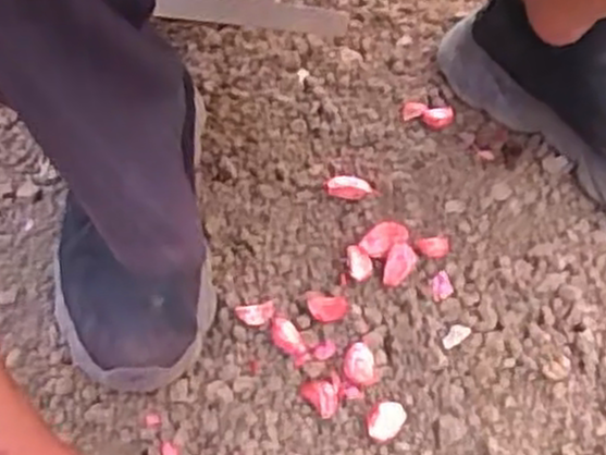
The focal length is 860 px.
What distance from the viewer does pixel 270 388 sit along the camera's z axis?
0.58 meters

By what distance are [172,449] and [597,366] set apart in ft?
0.96

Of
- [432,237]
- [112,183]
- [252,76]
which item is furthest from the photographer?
[252,76]

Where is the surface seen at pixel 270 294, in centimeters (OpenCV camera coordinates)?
(-2.3, 4.8, 62.0)

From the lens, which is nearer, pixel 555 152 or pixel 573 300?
pixel 573 300

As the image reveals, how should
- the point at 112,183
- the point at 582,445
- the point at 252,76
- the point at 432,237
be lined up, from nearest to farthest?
the point at 112,183, the point at 582,445, the point at 432,237, the point at 252,76

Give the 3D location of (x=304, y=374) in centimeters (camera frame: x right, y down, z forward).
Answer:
(0.1, 10.0, 58.6)

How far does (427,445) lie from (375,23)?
14.95 inches

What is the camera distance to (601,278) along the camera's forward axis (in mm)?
620

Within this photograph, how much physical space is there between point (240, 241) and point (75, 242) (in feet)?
0.40

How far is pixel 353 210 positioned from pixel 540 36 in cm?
18.8

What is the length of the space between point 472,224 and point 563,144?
0.321 feet

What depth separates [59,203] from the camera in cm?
67.4

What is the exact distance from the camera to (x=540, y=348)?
23.25 inches

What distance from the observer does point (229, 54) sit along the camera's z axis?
74.3 centimetres

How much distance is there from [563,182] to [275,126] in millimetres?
231

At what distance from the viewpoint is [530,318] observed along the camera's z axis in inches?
23.65

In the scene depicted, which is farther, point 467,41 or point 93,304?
point 467,41

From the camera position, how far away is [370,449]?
1.844ft

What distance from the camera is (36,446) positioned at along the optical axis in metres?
0.41

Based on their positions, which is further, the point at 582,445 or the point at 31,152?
the point at 31,152

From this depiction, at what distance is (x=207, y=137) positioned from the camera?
700 mm

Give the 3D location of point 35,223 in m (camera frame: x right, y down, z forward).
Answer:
(-0.204, -0.003, 0.665)
